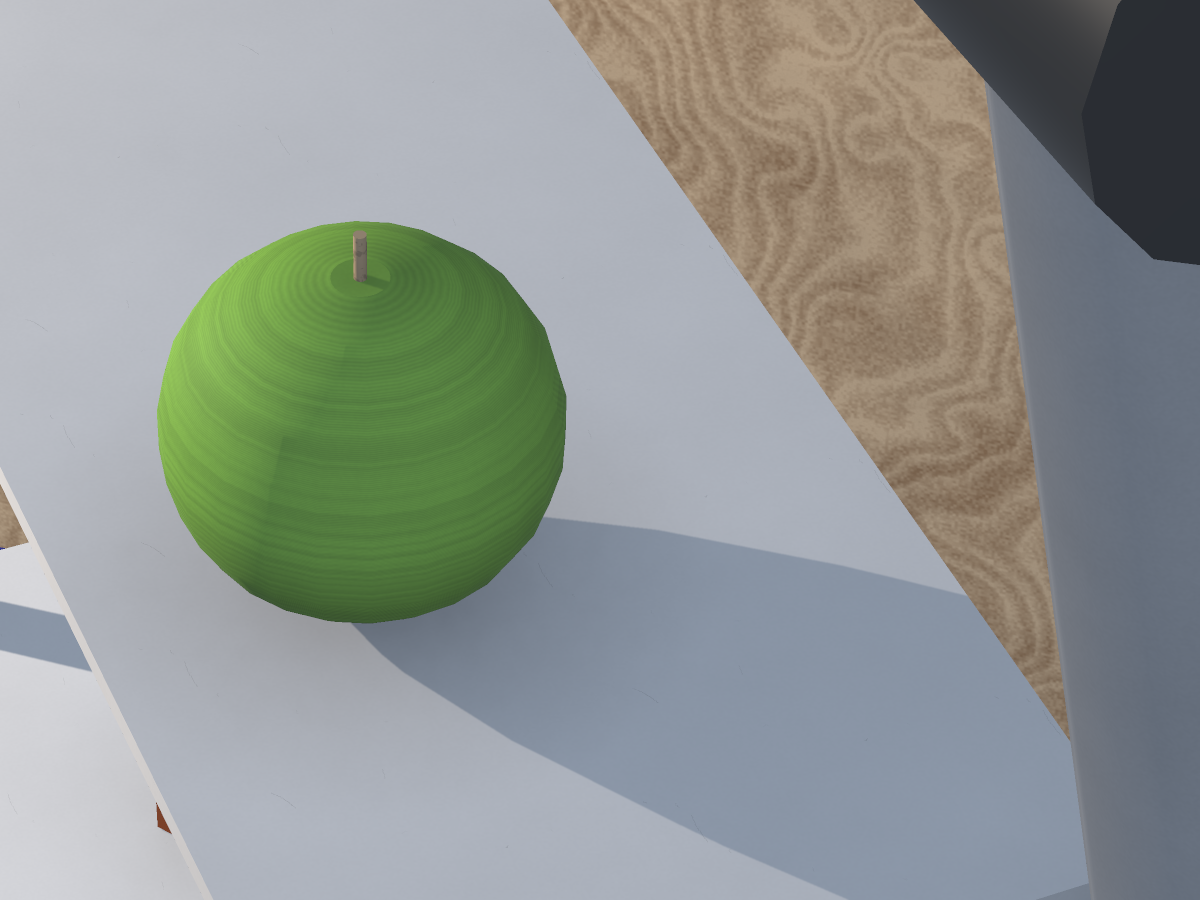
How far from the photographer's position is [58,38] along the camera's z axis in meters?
1.004

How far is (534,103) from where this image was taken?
3.248 ft

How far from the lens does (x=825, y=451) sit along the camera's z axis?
0.907m

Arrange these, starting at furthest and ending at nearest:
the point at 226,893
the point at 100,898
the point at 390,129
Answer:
the point at 100,898
the point at 390,129
the point at 226,893

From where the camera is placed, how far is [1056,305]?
24.54 inches

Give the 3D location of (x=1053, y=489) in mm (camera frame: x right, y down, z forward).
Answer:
(66, 6, 659)

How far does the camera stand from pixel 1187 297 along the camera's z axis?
0.609 m

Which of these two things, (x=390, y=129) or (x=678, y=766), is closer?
(x=678, y=766)

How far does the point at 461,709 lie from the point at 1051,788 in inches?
4.37

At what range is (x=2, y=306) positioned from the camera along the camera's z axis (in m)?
0.935

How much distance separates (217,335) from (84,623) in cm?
6.9

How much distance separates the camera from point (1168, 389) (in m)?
0.623

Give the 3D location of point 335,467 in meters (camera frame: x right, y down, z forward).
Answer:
(-0.048, 0.003, 0.820)

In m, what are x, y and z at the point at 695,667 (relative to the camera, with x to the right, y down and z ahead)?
(0.018, 0.041, 0.860)

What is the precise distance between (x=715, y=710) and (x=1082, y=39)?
0.319m

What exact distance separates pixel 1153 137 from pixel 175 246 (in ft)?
1.377

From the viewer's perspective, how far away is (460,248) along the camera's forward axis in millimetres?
852

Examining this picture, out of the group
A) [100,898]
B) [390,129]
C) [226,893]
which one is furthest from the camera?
[100,898]

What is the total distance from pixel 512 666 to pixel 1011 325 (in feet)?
2.681

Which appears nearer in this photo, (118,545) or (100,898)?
(118,545)

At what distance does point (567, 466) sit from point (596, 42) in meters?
0.742

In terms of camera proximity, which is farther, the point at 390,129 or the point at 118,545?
the point at 390,129

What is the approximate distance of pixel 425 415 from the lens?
0.821 meters
